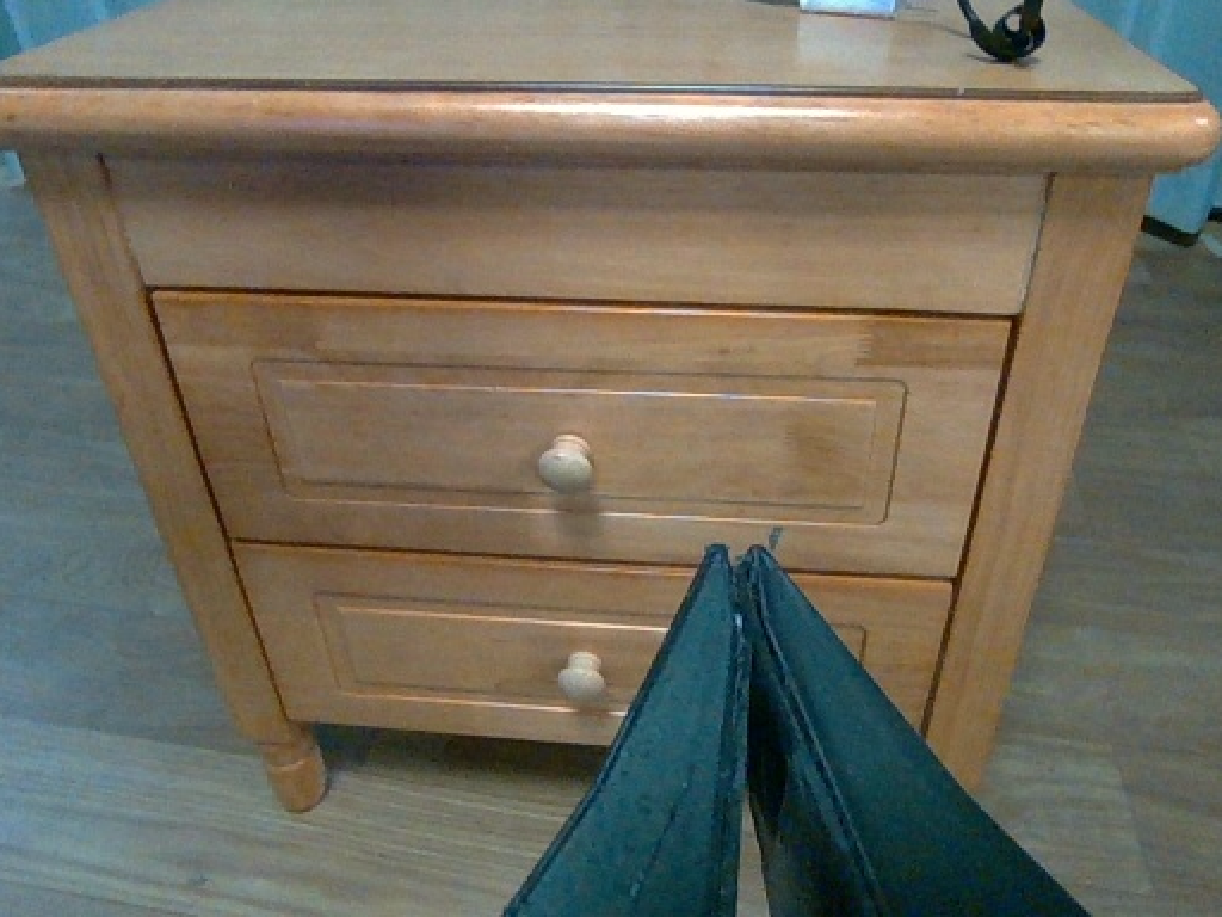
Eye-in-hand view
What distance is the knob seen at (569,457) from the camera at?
41.5 centimeters.
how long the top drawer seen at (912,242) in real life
36.7 centimeters.
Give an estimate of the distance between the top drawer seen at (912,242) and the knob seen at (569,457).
16.9 centimeters.
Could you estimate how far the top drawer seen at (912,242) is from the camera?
36.2 centimeters.
